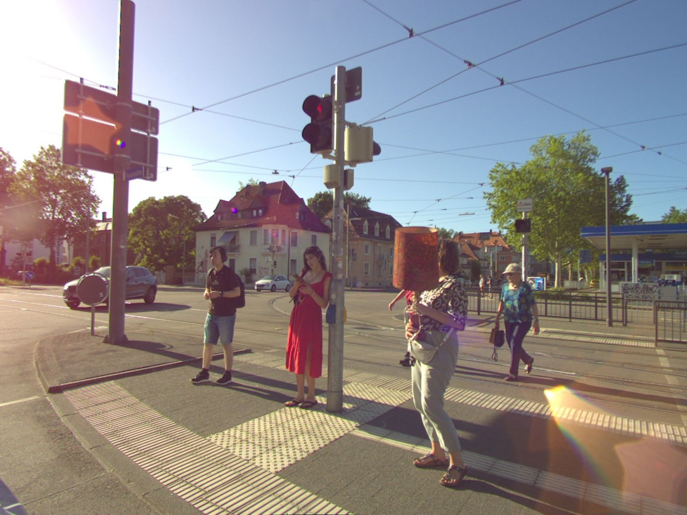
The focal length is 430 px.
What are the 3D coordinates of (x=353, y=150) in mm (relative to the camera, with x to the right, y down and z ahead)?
(100, -1108, 4582)

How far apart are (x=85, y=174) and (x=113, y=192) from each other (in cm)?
5490

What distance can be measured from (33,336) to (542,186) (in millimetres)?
54570

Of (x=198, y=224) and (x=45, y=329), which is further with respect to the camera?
(x=198, y=224)

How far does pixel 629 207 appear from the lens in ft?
149

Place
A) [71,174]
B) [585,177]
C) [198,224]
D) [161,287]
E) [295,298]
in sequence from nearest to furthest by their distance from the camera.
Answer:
1. [295,298]
2. [161,287]
3. [585,177]
4. [71,174]
5. [198,224]

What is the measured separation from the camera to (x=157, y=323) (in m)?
11.3

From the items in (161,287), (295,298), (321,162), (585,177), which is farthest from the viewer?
(585,177)

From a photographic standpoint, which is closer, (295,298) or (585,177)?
(295,298)

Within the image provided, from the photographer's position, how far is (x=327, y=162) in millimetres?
4375

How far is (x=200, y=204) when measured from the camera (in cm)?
6327

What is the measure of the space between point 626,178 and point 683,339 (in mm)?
43679

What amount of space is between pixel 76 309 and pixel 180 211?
48.0 meters

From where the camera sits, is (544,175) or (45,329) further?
(544,175)

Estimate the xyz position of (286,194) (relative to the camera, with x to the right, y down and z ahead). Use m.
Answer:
(-7.42, -7.88, 54.91)

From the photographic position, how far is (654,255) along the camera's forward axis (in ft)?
143

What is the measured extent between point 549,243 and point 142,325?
5329cm

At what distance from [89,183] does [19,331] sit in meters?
58.4

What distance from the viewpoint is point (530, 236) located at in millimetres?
46624

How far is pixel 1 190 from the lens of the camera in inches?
2404

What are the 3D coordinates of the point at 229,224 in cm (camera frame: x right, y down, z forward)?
(-1439, -398, 5289)

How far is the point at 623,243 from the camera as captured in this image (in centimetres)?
4028

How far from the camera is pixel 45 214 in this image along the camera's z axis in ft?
186
